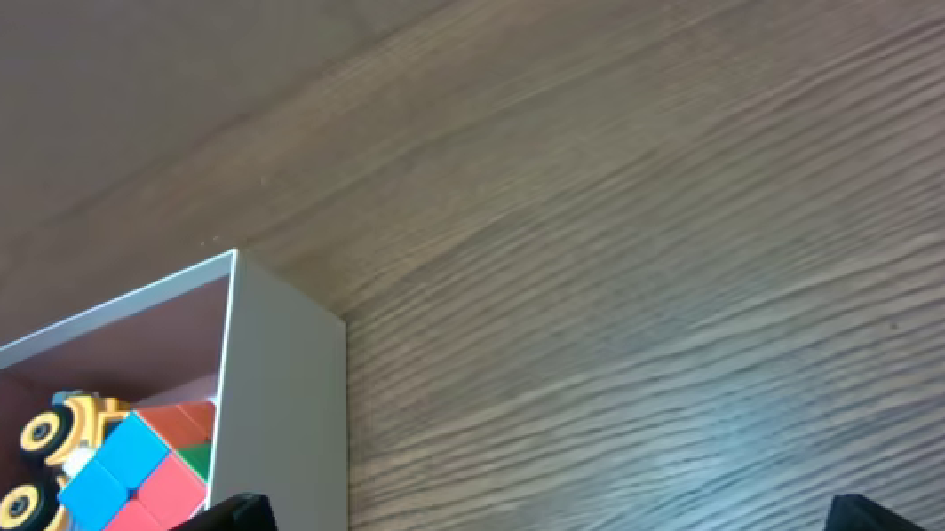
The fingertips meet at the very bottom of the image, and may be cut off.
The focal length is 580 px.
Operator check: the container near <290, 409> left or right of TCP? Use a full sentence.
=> Measured against the claw, the container near <290, 409> lies left.
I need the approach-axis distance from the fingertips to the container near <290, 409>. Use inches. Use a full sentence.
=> The axial distance from the jaws to the container near <290, 409> is 6.8 inches.
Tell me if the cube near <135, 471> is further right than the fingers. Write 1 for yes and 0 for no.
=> 0
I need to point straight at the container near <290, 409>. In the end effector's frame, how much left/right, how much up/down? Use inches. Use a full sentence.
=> In the tool frame, pointing the fingers straight at the container near <290, 409> calls for a shift of 5.0 inches to the left and 3.6 inches down.
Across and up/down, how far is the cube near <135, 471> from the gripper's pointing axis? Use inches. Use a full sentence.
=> In the gripper frame, pointing the fingers straight at the cube near <135, 471> calls for a shift of 6.6 inches to the left and 3.3 inches down.
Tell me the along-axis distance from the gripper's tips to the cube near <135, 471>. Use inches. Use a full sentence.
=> The approach-axis offset between the TCP and the cube near <135, 471> is 4.5 inches.
